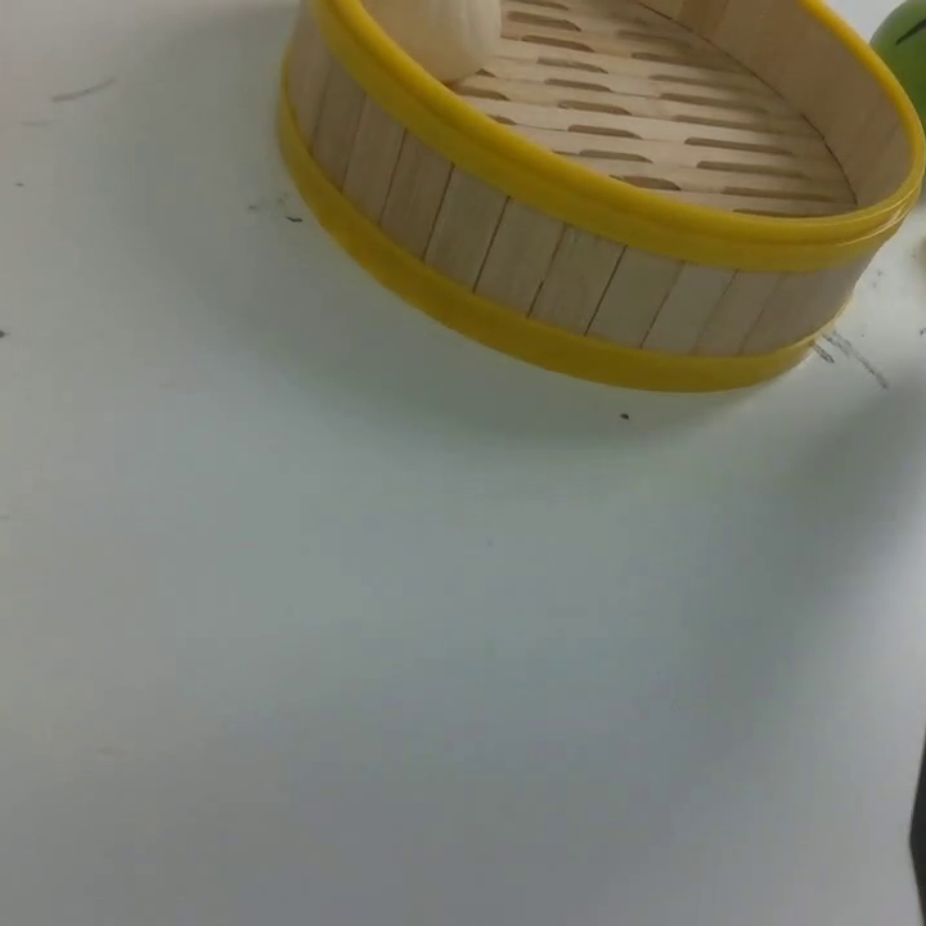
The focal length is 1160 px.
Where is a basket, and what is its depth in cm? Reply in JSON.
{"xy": [547, 275], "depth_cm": 35.2}
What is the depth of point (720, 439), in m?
0.384
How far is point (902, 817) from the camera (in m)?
0.301
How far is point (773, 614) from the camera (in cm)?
33.6
